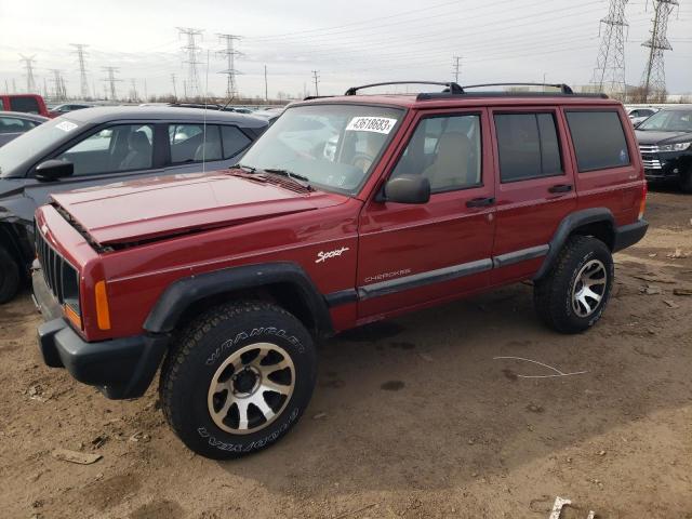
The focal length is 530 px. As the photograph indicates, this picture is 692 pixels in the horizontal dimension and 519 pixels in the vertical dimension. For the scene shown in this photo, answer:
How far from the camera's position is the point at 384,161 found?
10.3ft

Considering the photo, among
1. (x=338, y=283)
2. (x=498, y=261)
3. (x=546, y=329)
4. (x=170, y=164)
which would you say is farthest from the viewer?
(x=170, y=164)

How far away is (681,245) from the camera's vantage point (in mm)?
7320

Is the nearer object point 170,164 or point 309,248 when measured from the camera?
point 309,248

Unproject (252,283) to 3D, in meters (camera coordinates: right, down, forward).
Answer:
(-0.47, 0.12, 2.69)

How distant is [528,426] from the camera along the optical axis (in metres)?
3.21

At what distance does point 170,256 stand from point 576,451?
8.03 feet

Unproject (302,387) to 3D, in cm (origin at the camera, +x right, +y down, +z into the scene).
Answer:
(-24, 72, 296)

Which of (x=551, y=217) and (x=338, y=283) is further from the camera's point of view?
(x=551, y=217)

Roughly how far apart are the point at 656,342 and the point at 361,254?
2878 millimetres

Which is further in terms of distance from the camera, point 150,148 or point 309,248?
point 150,148

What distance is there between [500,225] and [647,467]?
1701 mm

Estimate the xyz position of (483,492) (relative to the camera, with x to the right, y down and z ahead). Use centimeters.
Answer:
(69, 117, 267)

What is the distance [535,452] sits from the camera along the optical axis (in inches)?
117

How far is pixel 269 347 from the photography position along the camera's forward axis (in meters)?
2.78

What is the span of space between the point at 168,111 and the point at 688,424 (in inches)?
205

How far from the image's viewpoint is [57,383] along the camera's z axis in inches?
141

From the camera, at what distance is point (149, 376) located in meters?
2.56

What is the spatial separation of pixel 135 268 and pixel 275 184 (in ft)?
4.00

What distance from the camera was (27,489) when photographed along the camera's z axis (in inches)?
104

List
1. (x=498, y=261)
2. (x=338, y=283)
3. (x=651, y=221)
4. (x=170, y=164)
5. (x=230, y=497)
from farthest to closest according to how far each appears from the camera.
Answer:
1. (x=651, y=221)
2. (x=170, y=164)
3. (x=498, y=261)
4. (x=338, y=283)
5. (x=230, y=497)

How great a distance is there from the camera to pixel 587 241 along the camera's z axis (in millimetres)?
4344

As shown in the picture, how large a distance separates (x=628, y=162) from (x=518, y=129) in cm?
144
